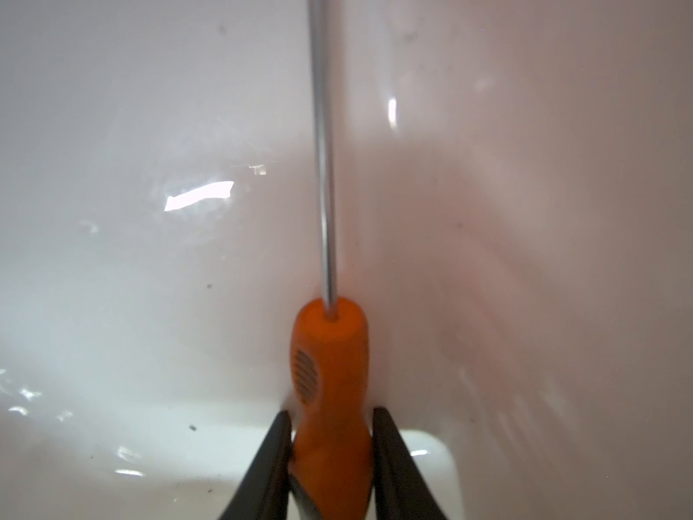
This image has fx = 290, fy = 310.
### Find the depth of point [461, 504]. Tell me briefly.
Estimated at 0.108 m.

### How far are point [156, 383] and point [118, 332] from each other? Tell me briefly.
Around 0.020 m, point to point.

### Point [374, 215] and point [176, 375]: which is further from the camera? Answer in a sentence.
Point [176, 375] lies farther out.

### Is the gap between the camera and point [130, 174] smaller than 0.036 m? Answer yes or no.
no

